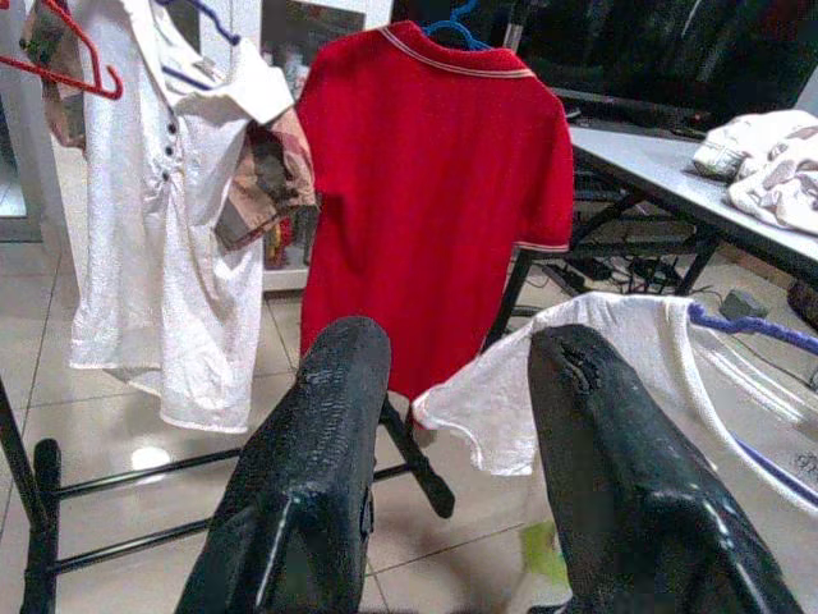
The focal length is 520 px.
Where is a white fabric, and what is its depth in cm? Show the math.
Location: (169, 314)
Endpoints: (181, 37), (181, 425)
Size in pixels = 425 − 37 = 388 px
Physical size ≈ 50.7 cm
Depth = focal length × physical size ÷ size in pixels = 520 × 50.7 ÷ 388 = 67.9 cm
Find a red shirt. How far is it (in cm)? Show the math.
Location: (441, 146)
Endpoints: (321, 211), (572, 207)
Size in pixels = √((572 − 321)² + (211 − 207)²) = 251 px
Physical size ≈ 38.8 cm
Depth = focal length × physical size ÷ size in pixels = 520 × 38.8 ÷ 251 = 80.4 cm
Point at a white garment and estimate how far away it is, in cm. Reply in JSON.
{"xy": [483, 403], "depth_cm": 53.9}
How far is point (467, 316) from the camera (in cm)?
86.6
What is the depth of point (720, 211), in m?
0.686
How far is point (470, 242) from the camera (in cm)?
80.3
